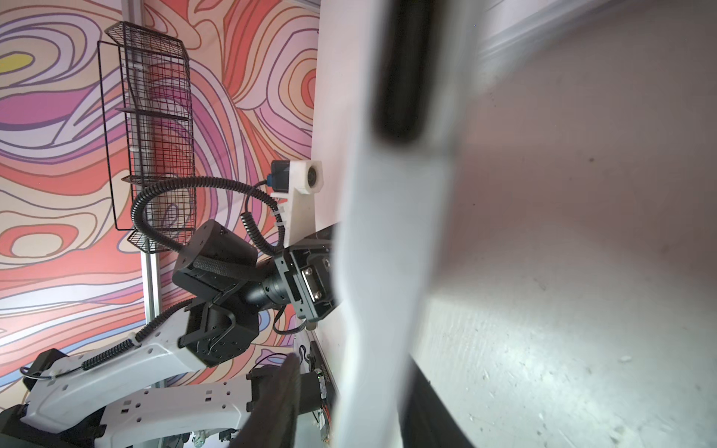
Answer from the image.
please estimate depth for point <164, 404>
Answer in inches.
I'd estimate 14.6 inches.
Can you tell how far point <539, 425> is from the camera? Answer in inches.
I'd estimate 5.9 inches.
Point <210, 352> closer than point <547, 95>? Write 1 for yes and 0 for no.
0
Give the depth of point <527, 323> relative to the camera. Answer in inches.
Roughly 6.2 inches.
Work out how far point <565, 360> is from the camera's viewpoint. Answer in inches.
Estimated at 5.4 inches.
